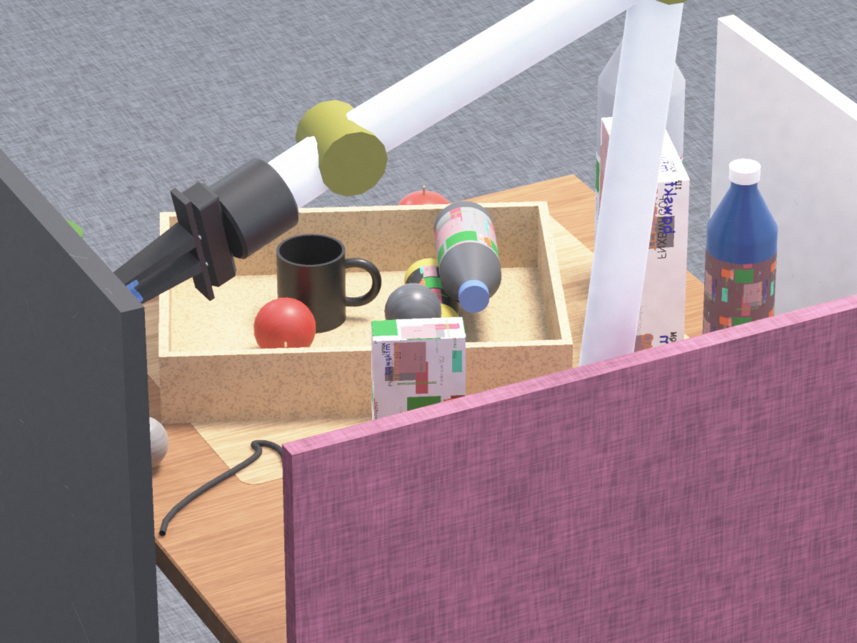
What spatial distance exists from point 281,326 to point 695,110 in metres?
2.401

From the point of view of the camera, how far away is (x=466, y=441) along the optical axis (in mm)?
3209

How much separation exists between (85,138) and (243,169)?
2791mm

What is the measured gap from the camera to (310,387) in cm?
369.8

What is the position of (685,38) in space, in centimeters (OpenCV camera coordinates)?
(42.6, -46.9, 631.6)

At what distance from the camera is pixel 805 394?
3.362 metres

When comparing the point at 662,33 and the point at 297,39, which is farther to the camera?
the point at 297,39

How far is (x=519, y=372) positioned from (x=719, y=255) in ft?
0.743

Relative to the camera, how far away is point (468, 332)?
3858 millimetres

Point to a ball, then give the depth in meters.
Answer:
(412,303), 3.734 meters

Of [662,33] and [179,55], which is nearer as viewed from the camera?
[662,33]

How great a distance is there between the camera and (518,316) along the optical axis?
3.886m

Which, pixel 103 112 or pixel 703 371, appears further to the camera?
pixel 103 112

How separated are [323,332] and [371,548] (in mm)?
674

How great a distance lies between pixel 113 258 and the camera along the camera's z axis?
5650 millimetres

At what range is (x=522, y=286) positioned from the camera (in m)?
3.942

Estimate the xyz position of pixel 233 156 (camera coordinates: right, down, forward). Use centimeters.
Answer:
(-30.4, -25.6, 594.1)

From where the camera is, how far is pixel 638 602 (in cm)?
338.0
